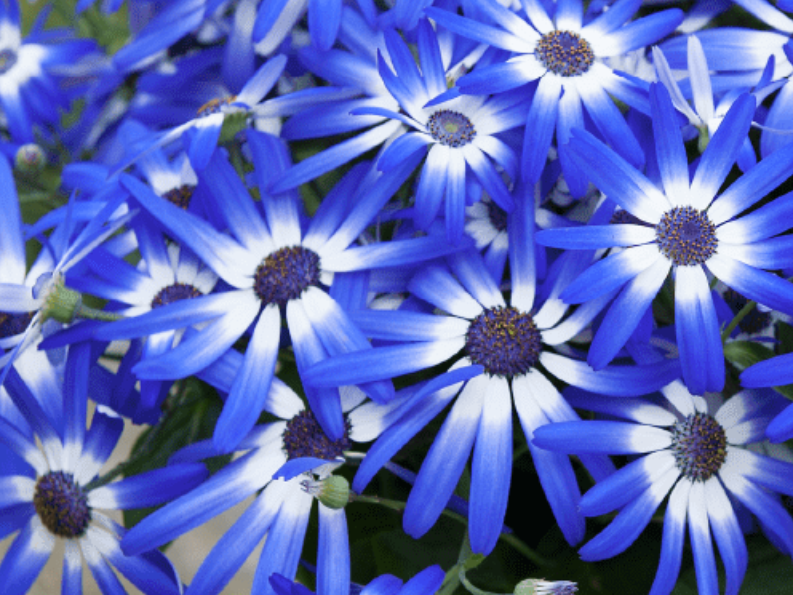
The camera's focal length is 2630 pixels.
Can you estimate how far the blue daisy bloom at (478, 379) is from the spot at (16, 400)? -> 9 cm
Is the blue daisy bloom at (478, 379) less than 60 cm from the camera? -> Yes
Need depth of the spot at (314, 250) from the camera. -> 49 cm
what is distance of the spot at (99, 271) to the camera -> 49 cm
